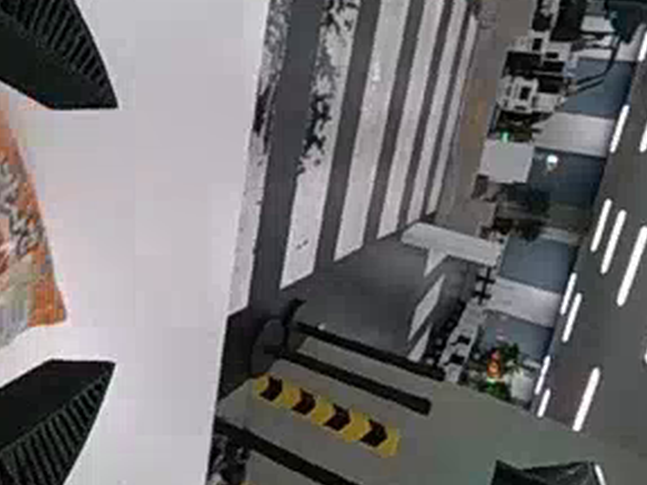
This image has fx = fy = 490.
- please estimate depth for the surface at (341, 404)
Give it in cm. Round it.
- 253 centimeters
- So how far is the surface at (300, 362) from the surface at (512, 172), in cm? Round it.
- 695 centimeters
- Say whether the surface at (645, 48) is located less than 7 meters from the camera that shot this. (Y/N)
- N
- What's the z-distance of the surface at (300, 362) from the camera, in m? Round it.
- 2.43 meters
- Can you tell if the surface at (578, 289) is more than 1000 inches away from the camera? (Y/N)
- N
